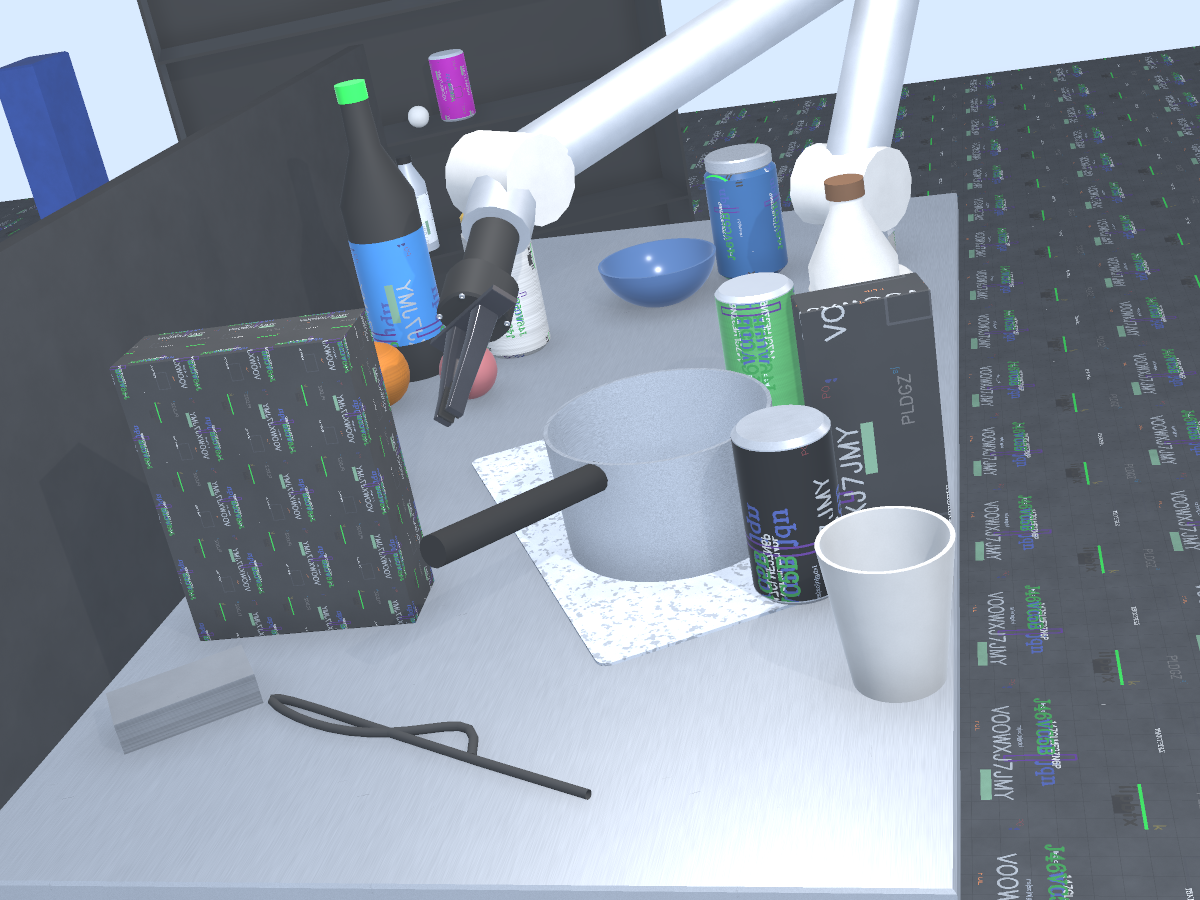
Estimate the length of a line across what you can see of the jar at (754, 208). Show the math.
True size ≈ 7.6 cm
Edge pixels: (710, 215), (780, 205)
Size in the image = √((780 - 710)² + (215 - 205)²) = 71 px
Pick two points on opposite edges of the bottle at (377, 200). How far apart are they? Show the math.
True size ≈ 30.4 cm
Edge pixels: (347, 81), (422, 379)
Size in the image = √((422 - 347)² + (379 - 81)²) = 307 px
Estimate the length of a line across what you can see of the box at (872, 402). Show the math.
True size ≈ 8.6 cm
Edge pixels: (815, 408), (939, 396)
Size in the image = √((939 - 815)² + (408 - 396)²) = 125 px
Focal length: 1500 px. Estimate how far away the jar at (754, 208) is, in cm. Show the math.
Depth = focal length × true size / size in the image = 1500 × 7.6 / 71 = 160.6 cm
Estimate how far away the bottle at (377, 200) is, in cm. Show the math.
Depth = focal length × true size / size in the image = 1500 × 30.4 / 307 = 148.5 cm
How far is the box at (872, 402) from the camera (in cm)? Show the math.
Depth = focal length × true size / size in the image = 1500 × 8.6 / 125 = 103.2 cm
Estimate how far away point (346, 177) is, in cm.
147.9
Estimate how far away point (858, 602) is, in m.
0.862
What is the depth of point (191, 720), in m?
1.004
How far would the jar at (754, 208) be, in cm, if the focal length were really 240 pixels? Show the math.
Depth = focal length × true size / size in the image = 240 × 7.6 / 71 = 25.7 cm
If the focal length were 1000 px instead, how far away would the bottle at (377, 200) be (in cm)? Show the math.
Depth = focal length × true size / size in the image = 1000 × 30.4 / 307 = 99.0 cm
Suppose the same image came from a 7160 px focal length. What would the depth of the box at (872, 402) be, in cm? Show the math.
Depth = focal length × true size / size in the image = 7160 × 8.6 / 125 = 492.6 cm
